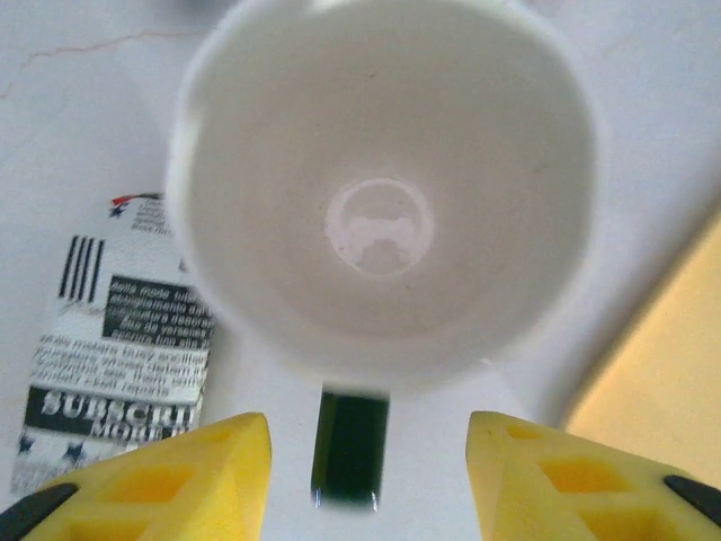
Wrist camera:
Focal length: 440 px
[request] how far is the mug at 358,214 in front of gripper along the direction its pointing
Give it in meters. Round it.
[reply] 0.10
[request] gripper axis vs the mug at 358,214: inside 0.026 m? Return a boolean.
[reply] true
